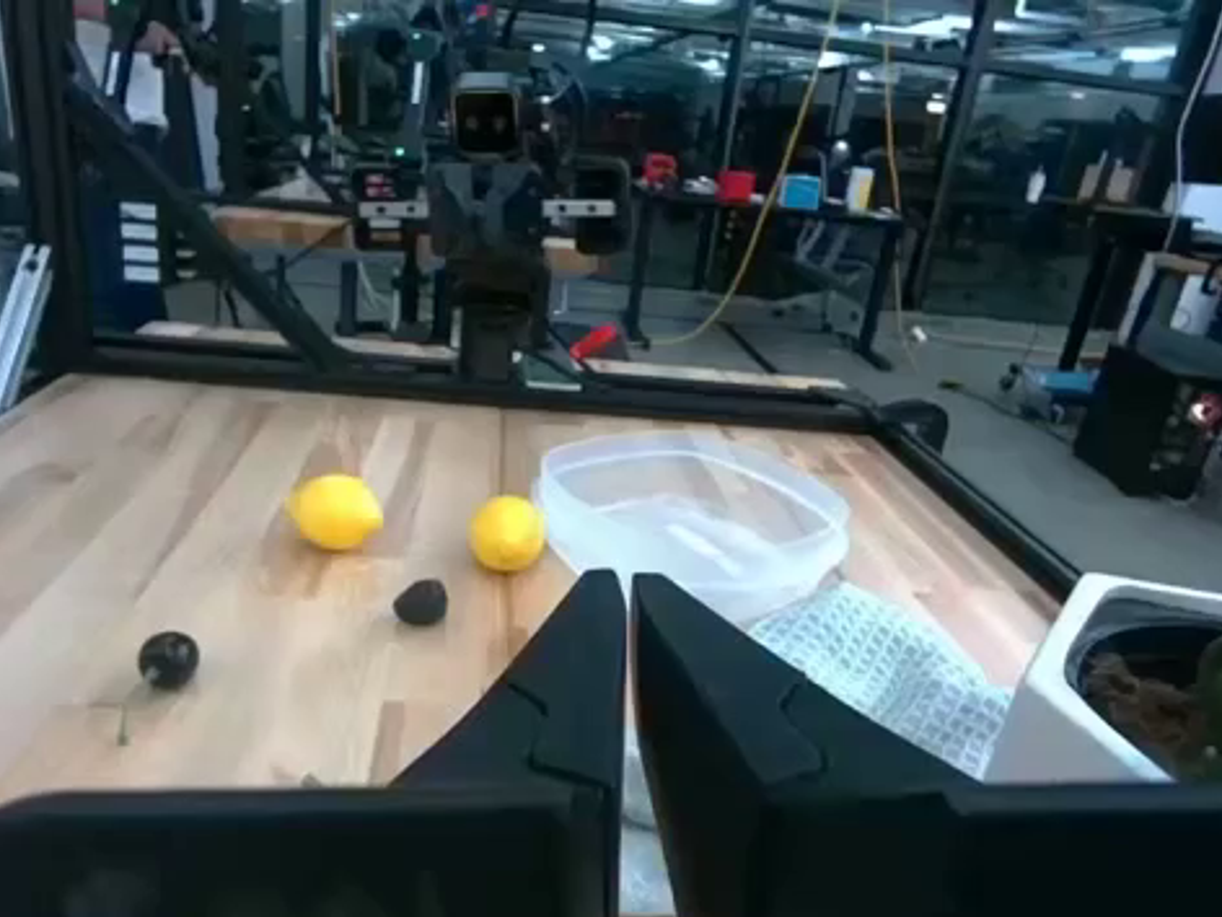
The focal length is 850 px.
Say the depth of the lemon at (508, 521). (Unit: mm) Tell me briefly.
That's 470 millimetres.
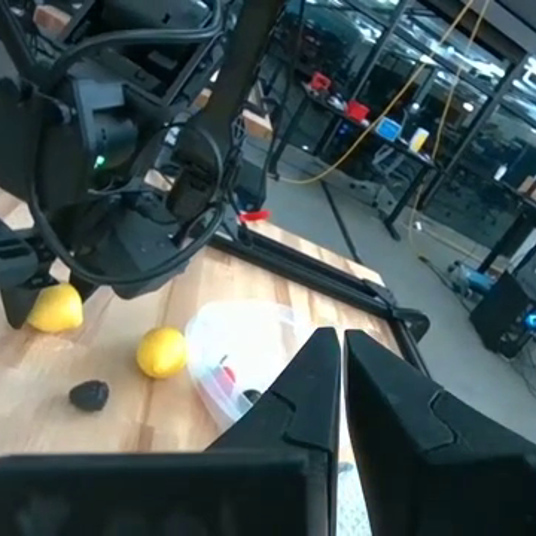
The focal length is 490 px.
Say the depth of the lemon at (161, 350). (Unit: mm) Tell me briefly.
That's 406 millimetres.
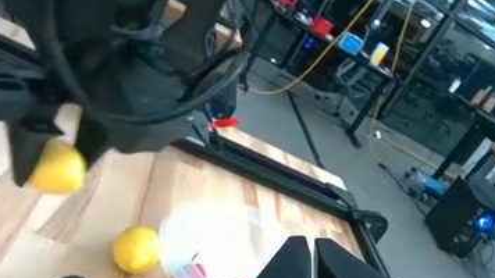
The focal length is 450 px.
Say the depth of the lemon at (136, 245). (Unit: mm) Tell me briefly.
That's 405 millimetres.
